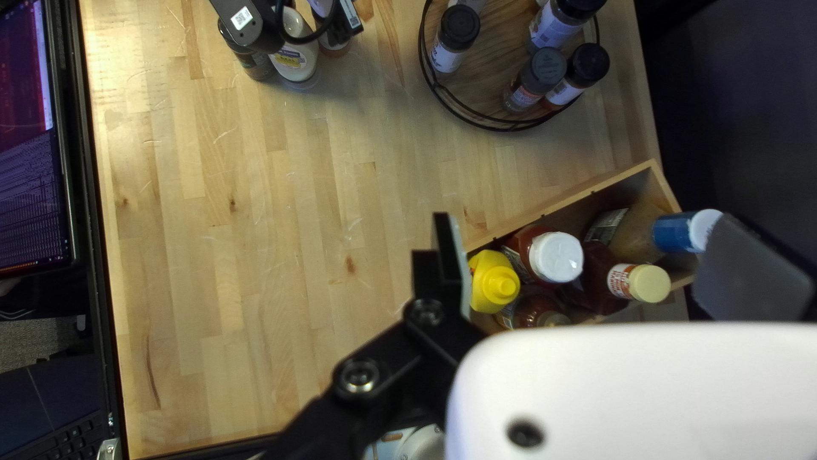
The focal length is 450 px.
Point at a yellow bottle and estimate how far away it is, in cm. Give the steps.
Pixel: (495, 283)
Edge pixels: (493, 250), (496, 312)
Size in the image = √((496 - 493)² + (312 - 250)²) = 62 px
Physical size ≈ 6.8 cm
Distance from the camera = focal length × physical size / size in the image = 450 × 6.8 / 62 = 49.4 cm
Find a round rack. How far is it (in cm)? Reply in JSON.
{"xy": [466, 90], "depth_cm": 59.7}
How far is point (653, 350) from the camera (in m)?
0.085
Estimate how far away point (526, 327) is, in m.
0.488
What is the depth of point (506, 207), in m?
0.618
